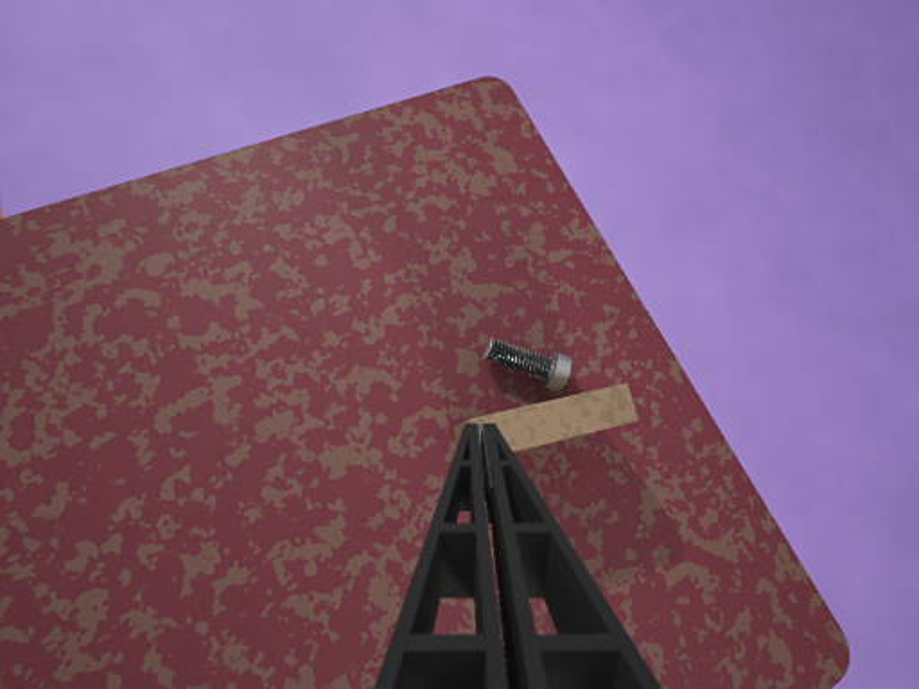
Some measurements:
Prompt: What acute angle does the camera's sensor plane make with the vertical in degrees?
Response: 73

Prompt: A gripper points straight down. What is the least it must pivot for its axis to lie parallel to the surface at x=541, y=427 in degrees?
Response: 90

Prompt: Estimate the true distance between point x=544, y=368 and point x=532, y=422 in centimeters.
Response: 4.8

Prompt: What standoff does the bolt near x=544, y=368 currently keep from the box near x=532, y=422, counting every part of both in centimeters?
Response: 0.5

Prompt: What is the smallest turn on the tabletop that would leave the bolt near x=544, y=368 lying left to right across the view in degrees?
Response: 17

